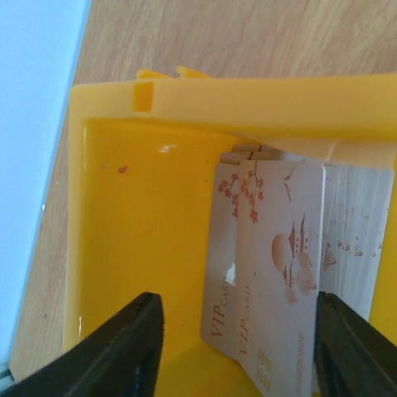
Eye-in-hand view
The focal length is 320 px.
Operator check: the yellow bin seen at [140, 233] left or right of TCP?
Left.
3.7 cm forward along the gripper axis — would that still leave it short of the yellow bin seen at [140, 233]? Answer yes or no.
No.
